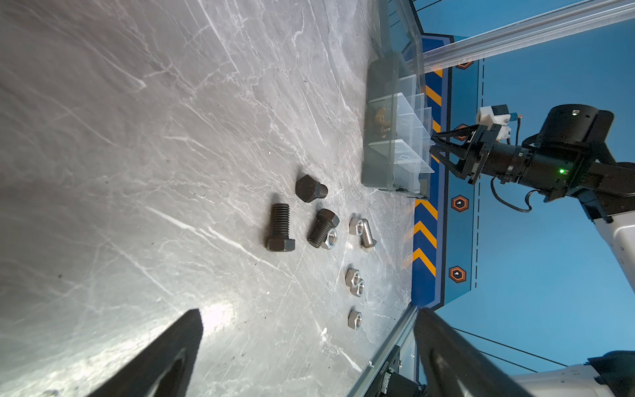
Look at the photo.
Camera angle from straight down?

approx. 54°

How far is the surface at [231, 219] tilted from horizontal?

approx. 0°

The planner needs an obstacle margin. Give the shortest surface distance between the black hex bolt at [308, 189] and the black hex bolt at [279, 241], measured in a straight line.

approx. 27 mm

